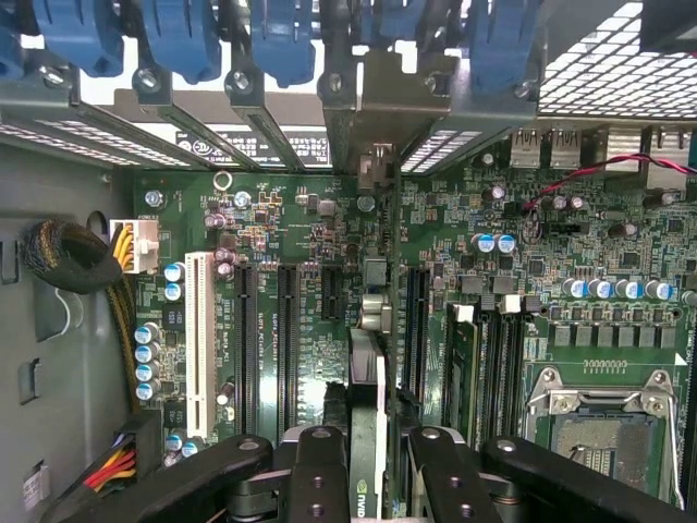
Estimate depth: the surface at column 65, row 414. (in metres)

0.168

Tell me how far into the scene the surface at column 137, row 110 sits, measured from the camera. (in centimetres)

10.4

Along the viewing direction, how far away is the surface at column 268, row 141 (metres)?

0.134

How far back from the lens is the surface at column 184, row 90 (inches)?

3.7

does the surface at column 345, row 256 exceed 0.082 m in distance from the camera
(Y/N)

Y

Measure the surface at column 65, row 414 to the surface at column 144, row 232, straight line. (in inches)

3.1

